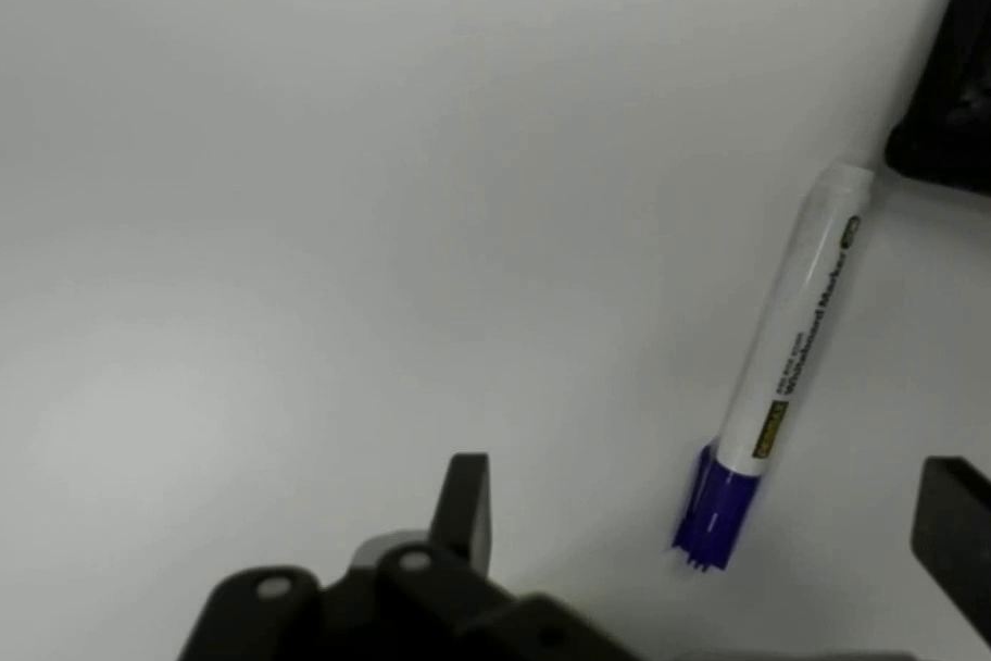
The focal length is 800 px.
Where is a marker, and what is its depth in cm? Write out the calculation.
Position in the image: (735, 459)
Edges: (694, 565), (858, 167)
Size in the image = √((858 − 694)² + (565 − 167)²) = 430 px
True size ≈ 13.2 cm
Distance from the camera = focal length × true size ÷ size in the image = 800 × 13.2 ÷ 430 = 24.6 cm
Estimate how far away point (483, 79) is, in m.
0.227
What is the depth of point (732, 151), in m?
0.226
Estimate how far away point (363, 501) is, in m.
0.281
